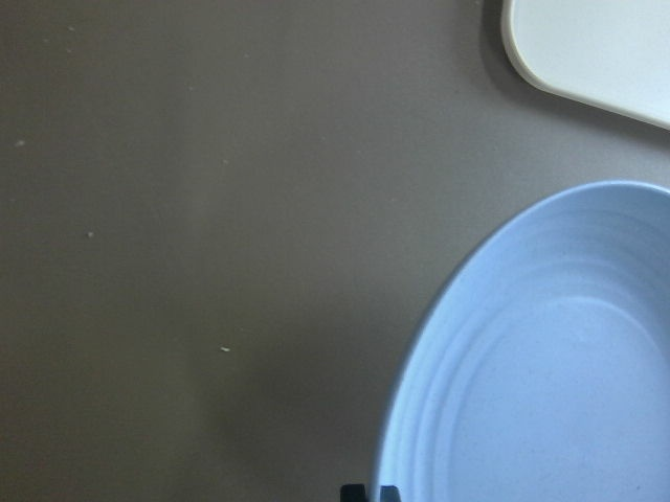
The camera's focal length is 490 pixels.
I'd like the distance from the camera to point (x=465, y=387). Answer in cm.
17.5 cm
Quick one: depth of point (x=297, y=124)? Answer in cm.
23.5 cm
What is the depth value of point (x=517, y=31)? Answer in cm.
27.4 cm
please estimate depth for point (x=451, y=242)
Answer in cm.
26.1 cm
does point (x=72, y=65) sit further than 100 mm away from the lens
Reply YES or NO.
YES
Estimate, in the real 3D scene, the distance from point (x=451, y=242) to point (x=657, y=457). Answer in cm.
13.3 cm
